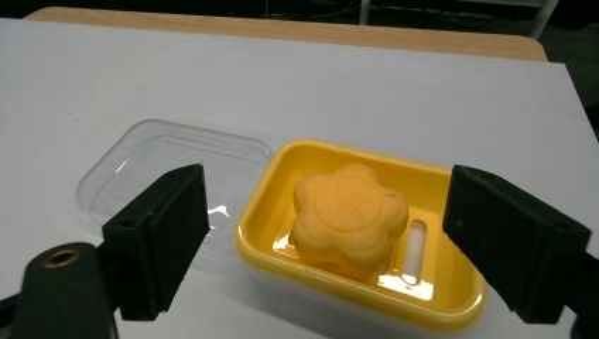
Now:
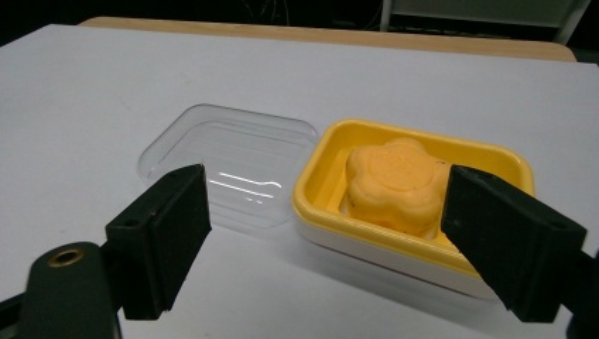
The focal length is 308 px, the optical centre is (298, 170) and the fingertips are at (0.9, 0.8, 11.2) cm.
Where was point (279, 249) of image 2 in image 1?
[225, 286]
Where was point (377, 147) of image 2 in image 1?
[326, 177]
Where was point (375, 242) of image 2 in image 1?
[318, 288]
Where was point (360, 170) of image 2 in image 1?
[305, 205]
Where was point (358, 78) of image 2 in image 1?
[321, 82]
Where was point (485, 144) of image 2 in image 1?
[440, 170]
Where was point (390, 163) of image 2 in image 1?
[337, 197]
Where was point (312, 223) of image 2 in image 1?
[254, 266]
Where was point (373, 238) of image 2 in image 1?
[316, 284]
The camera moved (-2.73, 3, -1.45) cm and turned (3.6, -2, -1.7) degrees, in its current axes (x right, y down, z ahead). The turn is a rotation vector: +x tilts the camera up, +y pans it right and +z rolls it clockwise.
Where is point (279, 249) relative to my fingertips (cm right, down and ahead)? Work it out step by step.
In image 1: (225, 286)
Lens distortion: small
Corrected for the turn = (225, 286) rotated by (-3.6, 2, 1.7) degrees = (231, 306)
Disparity in y = 306 − 249 = 57 px
Pixels from centre = 306 − 170 = 136 px
Depth = (focal length × move down − pixels from centre × move ahead) ÷ disparity = (308 × 3 − 136 × (-1.45)) ÷ 57 = (924 − (-197.2)) ÷ 57 = 1121.2 ÷ 57 = 19.7 cm
Right of the camera = (x − centre x) × depth ÷ focal length = (279 − 298) × 19.7 ÷ 308 = -1.2 cm
Down from the camera = (y − centre y) × depth ÷ focal length = (249 − 170) × 19.7 ÷ 308 = 5.1 cm
From the fingertips = (right, down, depth) − fingertips = (-1.2, 5.1, 19.7) − (0.9, 0.8, 11.2) = (-2.1, 4.3, 8.5) cm
Between the fingers? no
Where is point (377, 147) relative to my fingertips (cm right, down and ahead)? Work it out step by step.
In image 1: (326, 177)
Lens distortion: small
Corrected for the turn = (326, 177) rotated by (-3.6, 2, 1.7) degrees = (336, 197)
Disparity in y = 197 − 147 = 50 px
Pixels from centre = 197 − 170 = 27 px
Depth = (focal length × move down − pixels from centre × move ahead) ÷ disparity = (308 × 3 − 27 × (-1.45)) ÷ 50 = (924 − (-39.15)) ÷ 50 = 963.15 ÷ 50 = 19.3 cm
Right of the camera = (x − centre x) × depth ÷ focal length = (377 − 298) × 19.3 ÷ 308 = 5.0 cm
Down from the camera = (y − centre y) × depth ÷ focal length = (147 − 170) × 19.3 ÷ 308 = -1.4 cm
From the fingertips = (right, down, depth) − fingertips = (5.0, -1.4, 19.3) − (0.9, 0.8, 11.2) = (4.1, -2.2, 8.1) cm
Between the fingers? no
